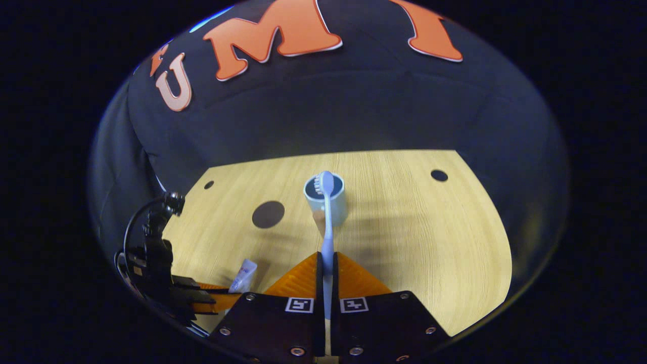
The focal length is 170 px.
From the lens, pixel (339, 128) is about 18 inches away.
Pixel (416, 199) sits 13 inches from the camera.
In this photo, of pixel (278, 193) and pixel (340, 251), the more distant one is pixel (278, 193).
